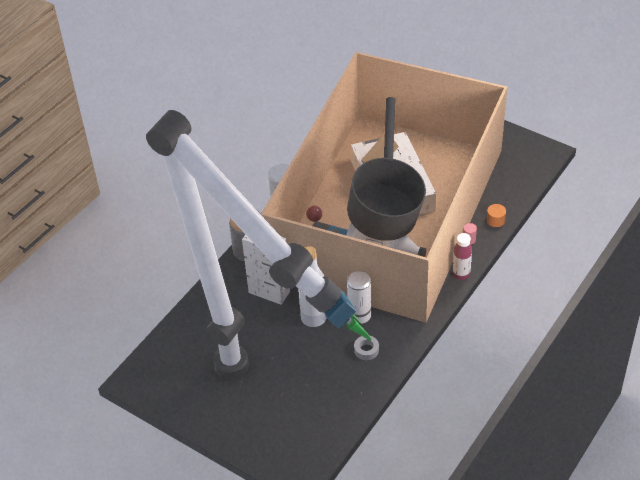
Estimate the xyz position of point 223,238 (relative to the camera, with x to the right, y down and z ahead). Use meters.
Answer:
(-0.332, -0.005, 4.346)

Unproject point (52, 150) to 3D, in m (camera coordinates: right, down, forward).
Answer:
(-0.884, -0.296, 4.167)

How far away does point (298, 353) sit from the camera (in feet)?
9.388

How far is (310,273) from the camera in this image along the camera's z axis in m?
2.376

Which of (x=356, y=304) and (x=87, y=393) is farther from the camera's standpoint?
(x=87, y=393)

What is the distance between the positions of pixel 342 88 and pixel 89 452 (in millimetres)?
1412

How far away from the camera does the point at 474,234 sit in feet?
9.960

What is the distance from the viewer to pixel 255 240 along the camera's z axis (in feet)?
7.727

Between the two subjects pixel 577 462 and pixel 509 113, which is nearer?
pixel 577 462

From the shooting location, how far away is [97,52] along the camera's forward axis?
16.515 feet

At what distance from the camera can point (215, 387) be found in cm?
280.8

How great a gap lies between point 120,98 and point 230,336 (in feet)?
7.682

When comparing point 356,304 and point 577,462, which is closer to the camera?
point 356,304

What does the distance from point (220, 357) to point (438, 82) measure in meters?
0.915

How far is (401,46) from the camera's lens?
16.356ft

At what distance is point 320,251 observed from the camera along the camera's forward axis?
2.865 m

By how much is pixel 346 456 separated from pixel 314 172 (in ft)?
2.547
